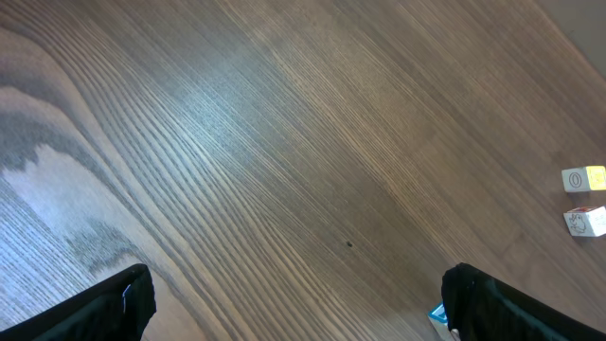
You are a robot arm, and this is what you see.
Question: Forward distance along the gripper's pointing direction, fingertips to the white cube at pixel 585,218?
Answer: 23.5 centimetres

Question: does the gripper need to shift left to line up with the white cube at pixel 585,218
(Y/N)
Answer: N

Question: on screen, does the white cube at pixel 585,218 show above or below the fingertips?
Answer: above

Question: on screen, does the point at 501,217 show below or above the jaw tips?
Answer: above

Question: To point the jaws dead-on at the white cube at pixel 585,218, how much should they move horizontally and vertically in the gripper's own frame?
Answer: right 34.1 centimetres, down 14.0 centimetres

